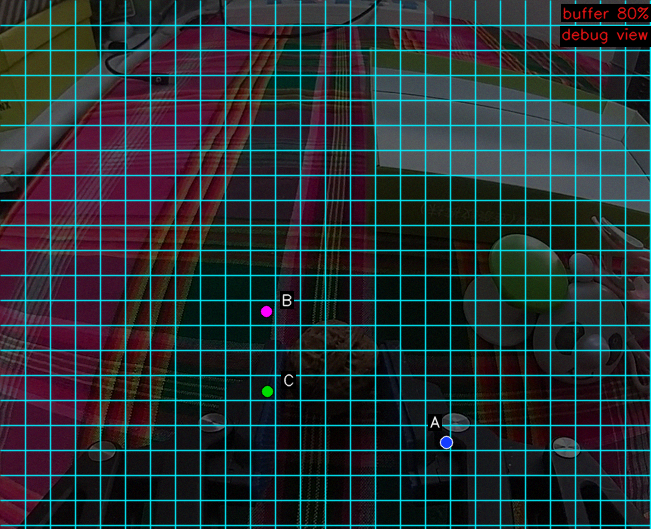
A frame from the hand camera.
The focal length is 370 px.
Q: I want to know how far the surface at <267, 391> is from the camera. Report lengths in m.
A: 0.093m
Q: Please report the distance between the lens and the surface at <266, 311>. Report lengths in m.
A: 0.140m
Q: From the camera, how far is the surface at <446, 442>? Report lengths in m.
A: 0.072m
